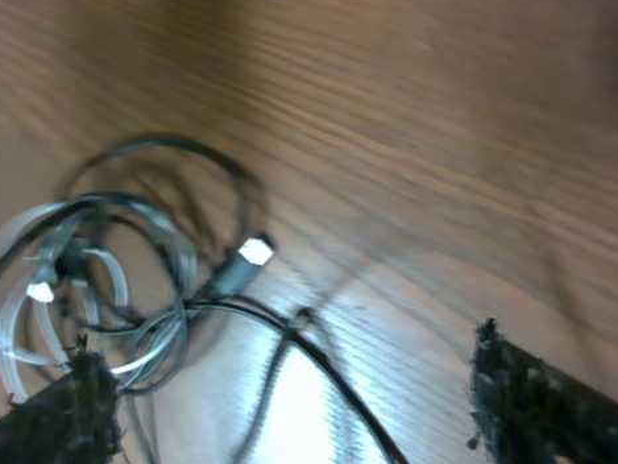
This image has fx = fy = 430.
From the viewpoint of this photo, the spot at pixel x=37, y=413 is 2.7 in away.
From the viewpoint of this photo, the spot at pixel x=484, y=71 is 7.9 in away.
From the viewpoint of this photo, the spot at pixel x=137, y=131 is 11.0 in away.
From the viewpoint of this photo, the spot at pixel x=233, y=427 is 10.4 in away.
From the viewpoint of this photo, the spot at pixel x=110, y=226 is 11.5 in away.
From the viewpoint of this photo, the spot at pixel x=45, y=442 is 2.7 in away.
